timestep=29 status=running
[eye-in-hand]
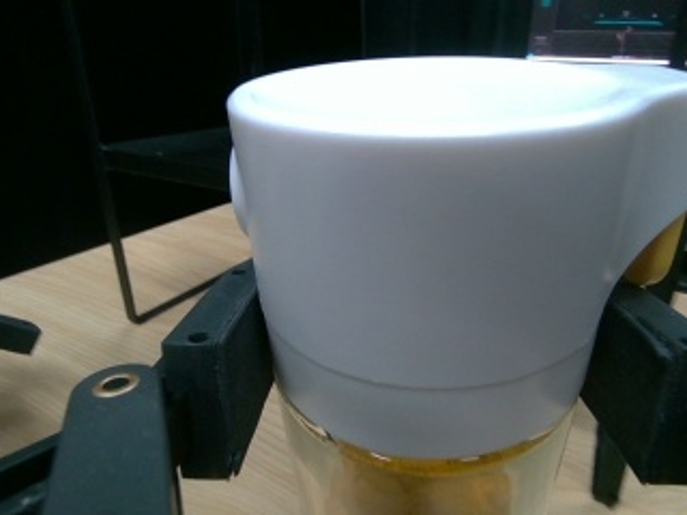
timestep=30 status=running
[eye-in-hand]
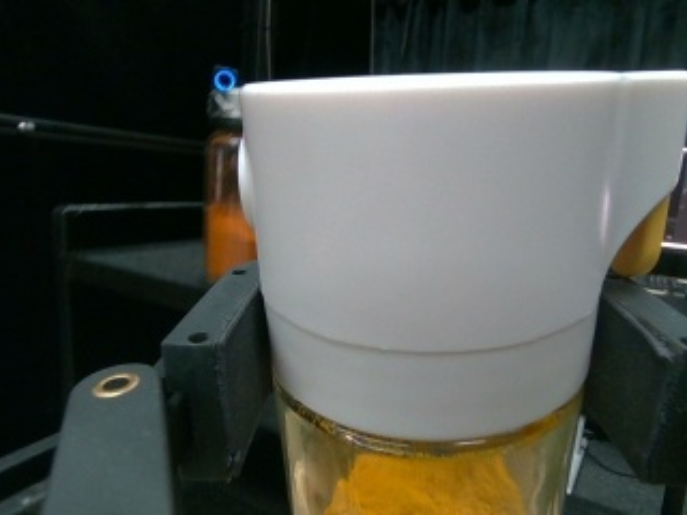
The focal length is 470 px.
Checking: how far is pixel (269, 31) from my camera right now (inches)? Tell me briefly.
Approximately 53.3 in.
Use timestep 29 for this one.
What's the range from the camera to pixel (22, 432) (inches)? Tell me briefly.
10.2 in or so.
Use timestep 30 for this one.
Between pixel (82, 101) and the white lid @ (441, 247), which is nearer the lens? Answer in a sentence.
The white lid @ (441, 247) sits closer.
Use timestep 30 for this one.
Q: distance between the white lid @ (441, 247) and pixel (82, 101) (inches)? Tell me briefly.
Approximately 46.4 in.
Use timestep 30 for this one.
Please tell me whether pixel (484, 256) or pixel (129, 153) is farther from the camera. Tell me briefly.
Pixel (129, 153), by depth.
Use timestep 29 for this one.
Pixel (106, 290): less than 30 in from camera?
yes
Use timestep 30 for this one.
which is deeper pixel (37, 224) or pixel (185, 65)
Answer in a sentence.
Pixel (185, 65), it's more distant.
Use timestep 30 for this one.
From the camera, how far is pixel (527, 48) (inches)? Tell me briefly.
Approximately 75.8 in.
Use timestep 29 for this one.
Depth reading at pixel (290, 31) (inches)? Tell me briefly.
Looks like 53.9 in.
